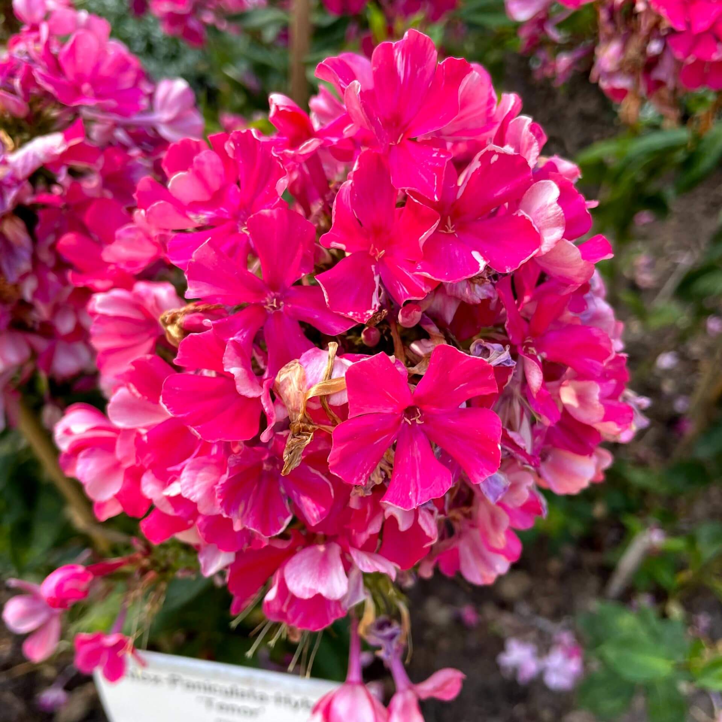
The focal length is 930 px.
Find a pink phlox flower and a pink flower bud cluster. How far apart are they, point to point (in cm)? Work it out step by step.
Pink phlox flower: pixel (271, 288), depth: about 16.4 cm
Pink flower bud cluster: pixel (358, 349), depth: about 17.3 cm
Offset across the image: about 1.9 cm
Depth offset = 17.3 - 16.4 = 0.9 cm
Total distance = sqrt(offset across the image^2 + depth offset^2) = sqrt(1.9^2 + 0.9^2) = 2.1 cm
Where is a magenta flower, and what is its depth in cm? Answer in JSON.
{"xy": [375, 243], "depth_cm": 16.0}
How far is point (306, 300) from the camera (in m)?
0.164
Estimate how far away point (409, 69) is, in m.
0.161
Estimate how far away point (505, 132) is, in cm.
17.2
